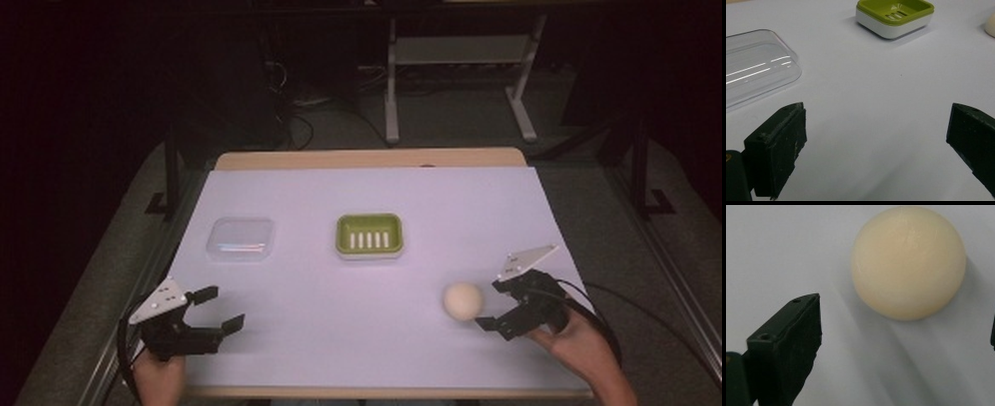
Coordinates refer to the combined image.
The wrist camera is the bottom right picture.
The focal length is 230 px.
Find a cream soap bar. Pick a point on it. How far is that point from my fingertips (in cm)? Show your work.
Where the fingertips would meet: at (902, 302), depth ~ 11.2 cm
Cream soap bar: at (909, 262), depth ~ 12.1 cm
Forward = object depth - fingertip depth = 12.1 - 11.2 = 0.9 cm
Right of the fingertips ~ 0.4 cm
Down from the fingertips ~ -2.1 cm
Straight-line distance = sqrt(forward**2 + right**2 + down**2) = sqrt(0.9**2 + 0.4**2 + (-2.1)**2) = 2.3 cm
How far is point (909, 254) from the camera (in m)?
0.122
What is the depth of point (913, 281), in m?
0.121
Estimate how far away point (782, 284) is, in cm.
16.2
